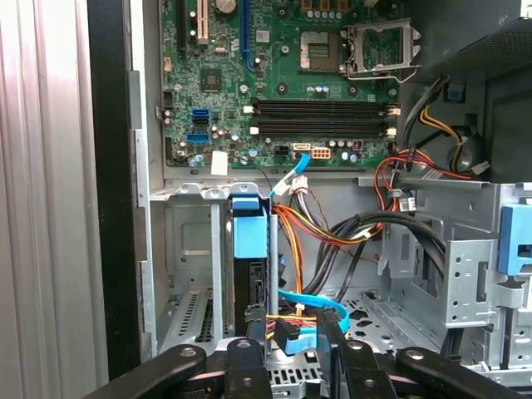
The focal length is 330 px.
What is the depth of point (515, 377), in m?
0.224
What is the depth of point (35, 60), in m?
0.329
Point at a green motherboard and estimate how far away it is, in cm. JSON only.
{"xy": [258, 91], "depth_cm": 33.4}
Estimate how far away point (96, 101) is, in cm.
17.5
